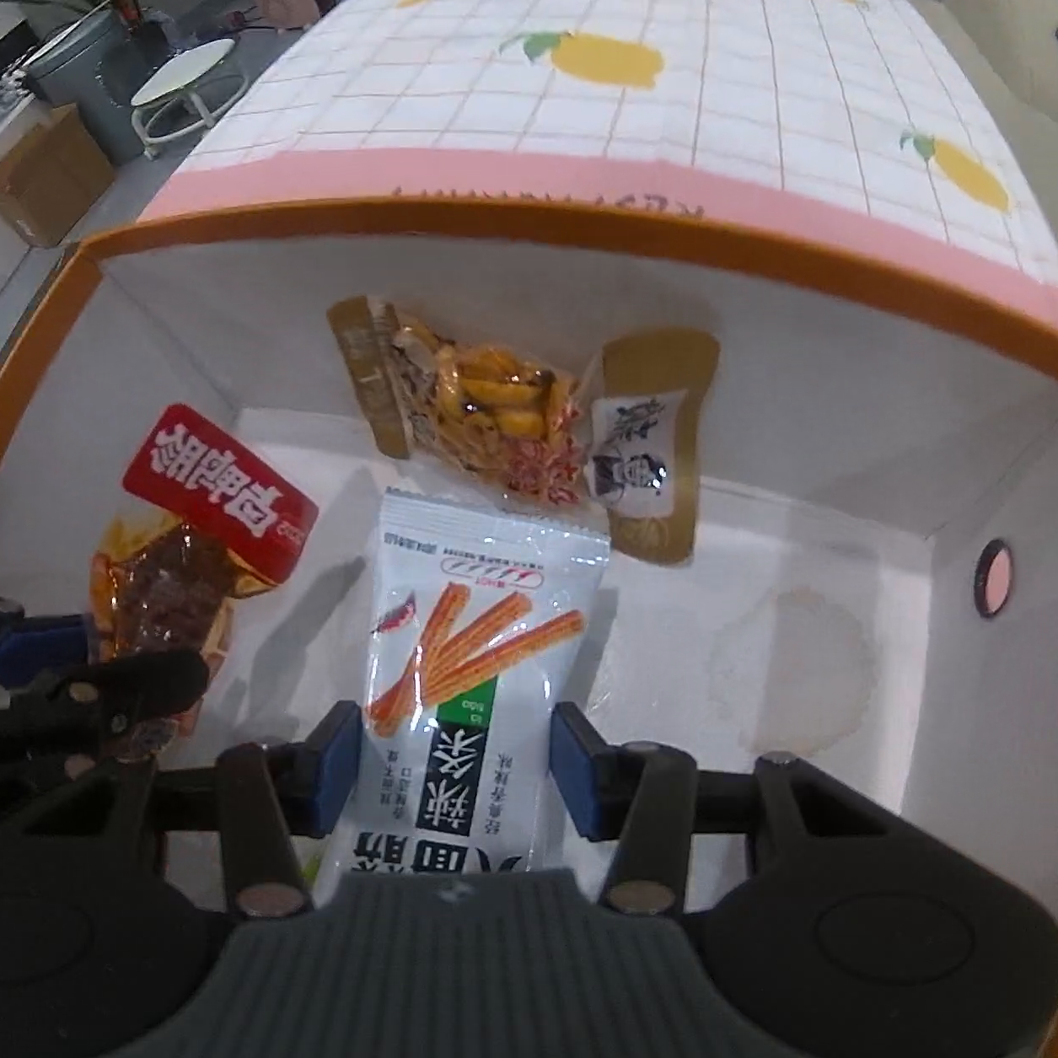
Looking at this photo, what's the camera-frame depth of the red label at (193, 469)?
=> about 15.6 cm
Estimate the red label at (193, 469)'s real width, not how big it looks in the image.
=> about 2.5 cm
